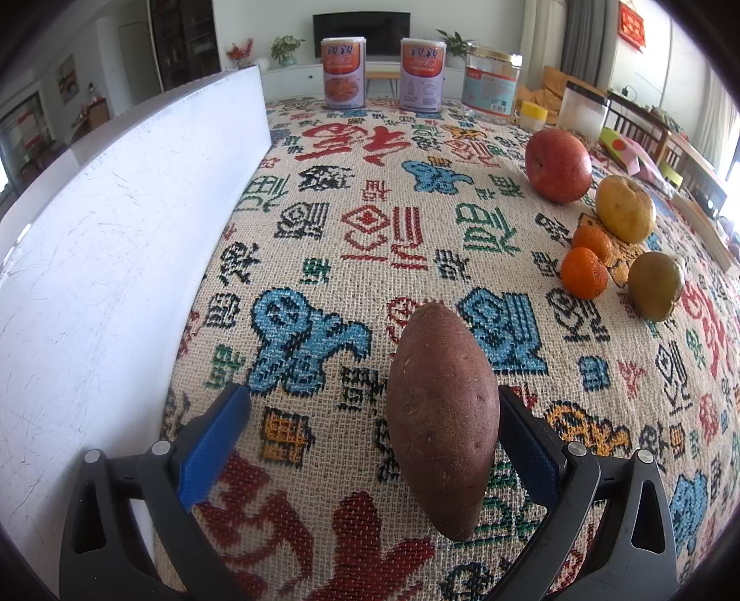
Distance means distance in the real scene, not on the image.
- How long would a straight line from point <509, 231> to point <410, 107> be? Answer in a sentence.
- Taking depth into account, point <509, 231> and point <410, 107> are 29.3 cm apart.
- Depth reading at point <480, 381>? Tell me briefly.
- Looking through the camera, point <480, 381> is about 8.0 cm away.
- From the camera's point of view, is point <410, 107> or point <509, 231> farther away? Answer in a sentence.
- Of point <509, 231> and point <410, 107>, the more remote from the camera is point <410, 107>.
